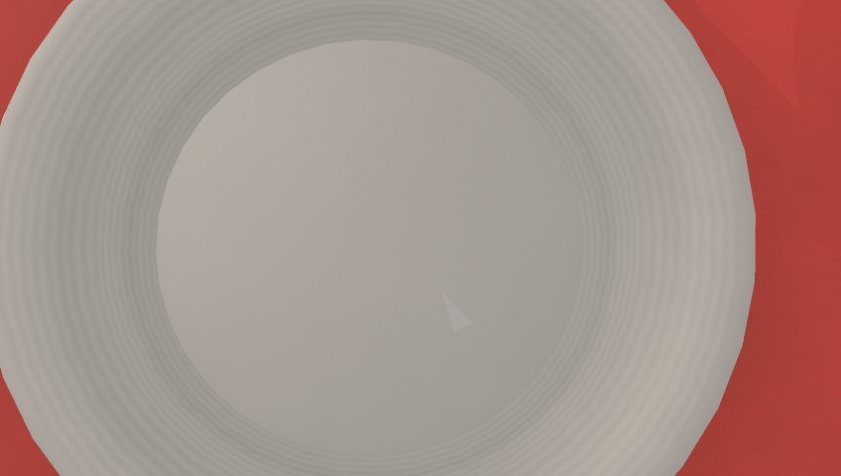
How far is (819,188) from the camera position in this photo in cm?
48.6

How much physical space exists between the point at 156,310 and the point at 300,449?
1.66 inches

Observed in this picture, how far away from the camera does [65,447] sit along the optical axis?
458 millimetres

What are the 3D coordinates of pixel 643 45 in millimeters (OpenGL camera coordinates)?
(47, 41, -479)

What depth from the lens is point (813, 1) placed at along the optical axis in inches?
19.50

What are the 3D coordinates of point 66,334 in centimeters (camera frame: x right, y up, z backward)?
(-7.2, -2.0, -46.6)

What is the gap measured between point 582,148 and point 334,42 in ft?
0.191

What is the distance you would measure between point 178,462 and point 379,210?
2.68 inches

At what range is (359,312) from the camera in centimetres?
47.5

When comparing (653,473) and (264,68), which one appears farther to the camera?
(264,68)

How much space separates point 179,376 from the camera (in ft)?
1.543

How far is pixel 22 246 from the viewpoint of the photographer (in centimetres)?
46.8

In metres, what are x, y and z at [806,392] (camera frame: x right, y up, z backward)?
(0.081, -0.032, -0.476)

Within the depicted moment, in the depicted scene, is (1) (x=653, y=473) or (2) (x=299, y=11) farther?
(2) (x=299, y=11)

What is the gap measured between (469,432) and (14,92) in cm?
11.8

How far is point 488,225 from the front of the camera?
48.0 cm

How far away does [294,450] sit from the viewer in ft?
1.535

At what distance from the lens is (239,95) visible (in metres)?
0.486

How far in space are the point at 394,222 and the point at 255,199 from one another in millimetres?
30

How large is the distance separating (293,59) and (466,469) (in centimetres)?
9.6
